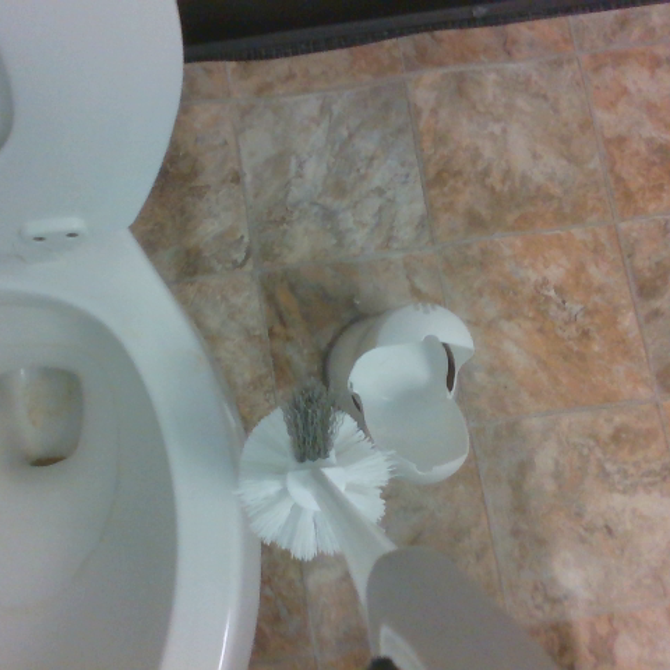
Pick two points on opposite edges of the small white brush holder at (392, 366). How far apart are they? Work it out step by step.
Real span ≈ 12.8 cm
Edge pixels: (331, 388), (454, 395)
Span in pixels = √((454 − 331)² + (395 − 388)²) = 123 px
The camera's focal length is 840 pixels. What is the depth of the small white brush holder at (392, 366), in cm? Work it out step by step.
Distance from the camera = focal length × real span / span in pixels = 840 × 12.8 / 123 = 87.4 cm
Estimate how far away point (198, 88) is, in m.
0.976
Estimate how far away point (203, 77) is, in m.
0.977
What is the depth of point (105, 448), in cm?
72.5
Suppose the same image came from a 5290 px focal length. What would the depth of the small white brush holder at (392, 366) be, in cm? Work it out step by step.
Distance from the camera = focal length × real span / span in pixels = 5290 × 12.8 / 123 = 550.5 cm
